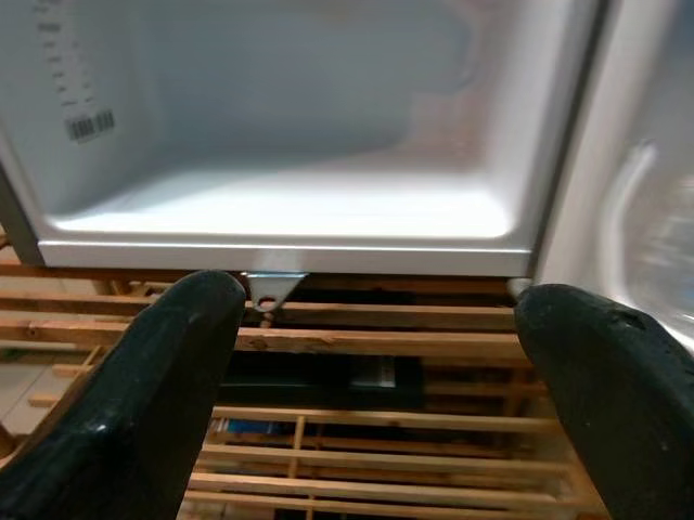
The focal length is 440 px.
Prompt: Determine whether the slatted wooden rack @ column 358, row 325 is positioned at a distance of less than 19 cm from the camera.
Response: no

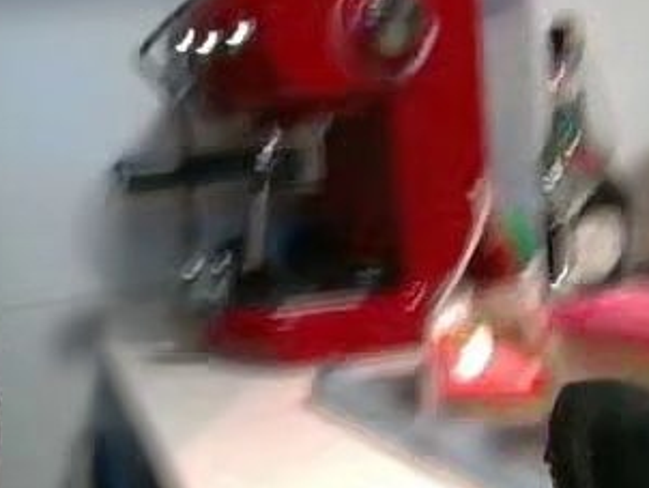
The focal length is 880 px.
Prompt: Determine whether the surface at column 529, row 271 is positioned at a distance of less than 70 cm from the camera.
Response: yes

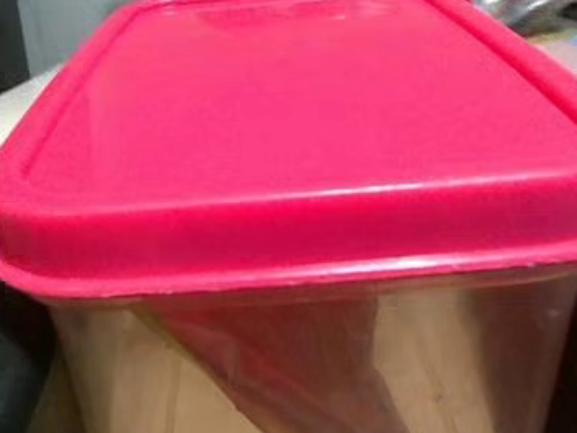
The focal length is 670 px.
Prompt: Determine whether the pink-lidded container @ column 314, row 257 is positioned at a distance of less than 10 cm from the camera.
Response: yes

